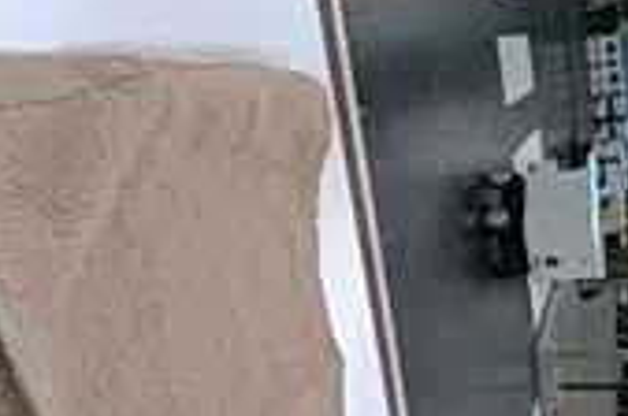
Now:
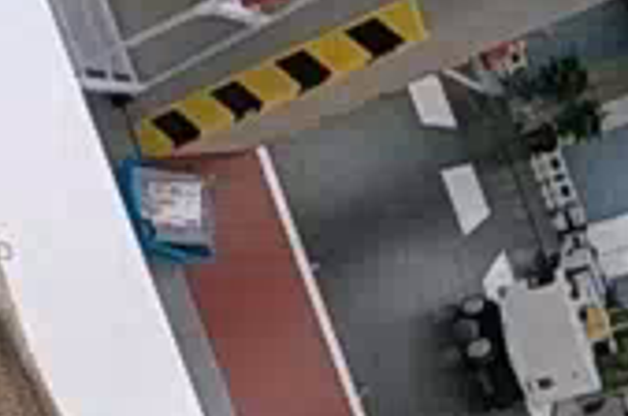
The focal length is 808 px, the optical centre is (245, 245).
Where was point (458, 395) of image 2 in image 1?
[467, 259]
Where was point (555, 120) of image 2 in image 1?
[622, 2]
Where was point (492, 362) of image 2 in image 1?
[506, 233]
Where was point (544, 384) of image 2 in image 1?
[550, 262]
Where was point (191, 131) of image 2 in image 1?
out of view
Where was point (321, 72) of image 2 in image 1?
out of view
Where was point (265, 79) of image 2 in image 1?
out of view
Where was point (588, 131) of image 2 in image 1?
out of view
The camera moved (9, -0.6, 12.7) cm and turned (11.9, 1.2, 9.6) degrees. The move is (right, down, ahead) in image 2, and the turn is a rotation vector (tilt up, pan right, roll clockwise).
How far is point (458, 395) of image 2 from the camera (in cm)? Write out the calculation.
Match in image 1: (467, 259)
Lens distortion: small
Corrected for the turn = (467, 259) rotated by (-11.9, -1.2, -9.6) degrees = (467, 392)
Disparity in x = 467 - 458 = 9 px, too small to triangulate
Depth ~ 455.0 cm
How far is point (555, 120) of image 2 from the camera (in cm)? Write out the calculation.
Match in image 1: (622, 2)
Lens distortion: small
Corrected for the turn = (622, 2) rotated by (-11.9, -1.2, -9.6) degrees = (555, 123)
Disparity in y = 123 - 120 = 3 px, too small to triangulate
Depth ~ 1358.6 cm
